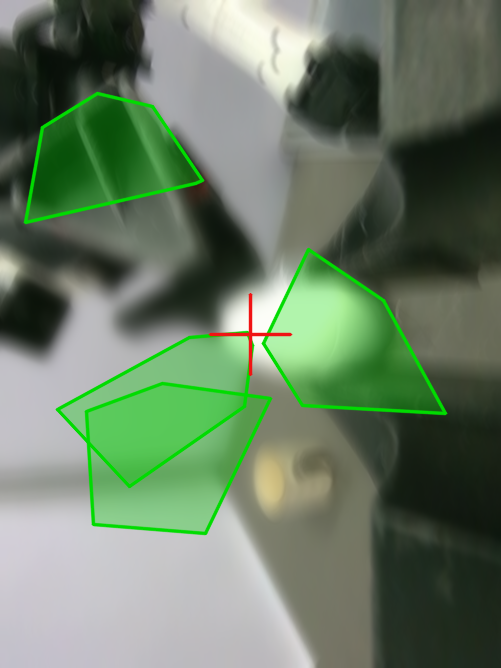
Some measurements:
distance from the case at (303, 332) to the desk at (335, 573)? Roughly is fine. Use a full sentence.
The direct distance between the case at (303, 332) and the desk at (335, 573) works out to 595 mm.
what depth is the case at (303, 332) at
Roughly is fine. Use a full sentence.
The camera is separated from the case at (303, 332) by 94 mm.
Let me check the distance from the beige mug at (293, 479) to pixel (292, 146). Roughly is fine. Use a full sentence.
The Euclidean distance from the beige mug at (293, 479) to pixel (292, 146) measures 575 mm.
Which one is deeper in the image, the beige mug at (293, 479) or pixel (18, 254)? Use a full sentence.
As for pixel (18, 254) and the beige mug at (293, 479), the farther away is the beige mug at (293, 479).
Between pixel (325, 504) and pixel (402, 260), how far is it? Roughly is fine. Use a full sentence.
Going straight from pixel (402, 260) to pixel (325, 504) covers 604 mm.
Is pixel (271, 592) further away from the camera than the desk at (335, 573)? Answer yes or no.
yes
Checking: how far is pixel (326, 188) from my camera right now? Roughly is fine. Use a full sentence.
Pixel (326, 188) lies at roughly 656 mm from the camera.
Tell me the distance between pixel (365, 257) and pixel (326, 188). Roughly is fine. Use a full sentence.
Between pixel (365, 257) and pixel (326, 188), the distance is 617 mm.
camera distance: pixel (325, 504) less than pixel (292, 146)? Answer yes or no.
yes
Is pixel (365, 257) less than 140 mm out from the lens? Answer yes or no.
yes
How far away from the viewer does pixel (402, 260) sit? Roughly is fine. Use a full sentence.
The estimated depth of pixel (402, 260) from the camera is 67 mm.
